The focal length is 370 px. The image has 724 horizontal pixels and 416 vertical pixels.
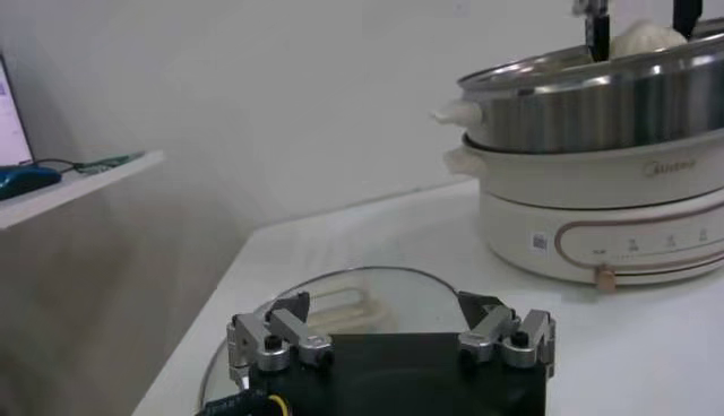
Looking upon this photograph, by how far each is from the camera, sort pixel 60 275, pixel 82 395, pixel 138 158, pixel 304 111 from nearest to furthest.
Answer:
pixel 138 158 < pixel 304 111 < pixel 60 275 < pixel 82 395

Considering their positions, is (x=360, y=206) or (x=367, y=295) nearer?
(x=367, y=295)

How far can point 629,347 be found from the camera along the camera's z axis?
0.998 ft

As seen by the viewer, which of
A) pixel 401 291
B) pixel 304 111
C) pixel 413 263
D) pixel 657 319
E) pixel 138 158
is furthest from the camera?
pixel 304 111

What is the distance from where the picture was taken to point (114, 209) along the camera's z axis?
79.1 centimetres

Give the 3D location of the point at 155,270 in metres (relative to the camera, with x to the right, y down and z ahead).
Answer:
(-0.478, 0.135, 0.840)

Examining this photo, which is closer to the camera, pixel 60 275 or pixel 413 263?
pixel 413 263

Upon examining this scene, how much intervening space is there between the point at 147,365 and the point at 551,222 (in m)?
0.996

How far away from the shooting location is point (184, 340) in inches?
18.38

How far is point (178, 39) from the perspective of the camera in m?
0.682

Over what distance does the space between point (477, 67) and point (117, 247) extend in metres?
0.850

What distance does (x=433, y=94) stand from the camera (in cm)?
71.3

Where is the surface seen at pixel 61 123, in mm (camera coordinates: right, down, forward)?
(-605, -175, 732)

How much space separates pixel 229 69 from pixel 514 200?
0.577 m

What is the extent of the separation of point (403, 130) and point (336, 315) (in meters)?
0.443

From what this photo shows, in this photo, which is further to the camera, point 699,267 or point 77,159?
point 77,159

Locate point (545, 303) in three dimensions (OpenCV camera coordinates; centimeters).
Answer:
(18.3, 9.3, 37.5)

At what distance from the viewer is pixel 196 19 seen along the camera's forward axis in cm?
67.1

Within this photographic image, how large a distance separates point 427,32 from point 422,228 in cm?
36.3

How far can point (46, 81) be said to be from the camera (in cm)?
70.7

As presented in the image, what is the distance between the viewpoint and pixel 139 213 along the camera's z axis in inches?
31.28

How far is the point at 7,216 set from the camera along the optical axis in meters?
0.382

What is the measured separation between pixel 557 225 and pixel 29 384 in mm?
1271
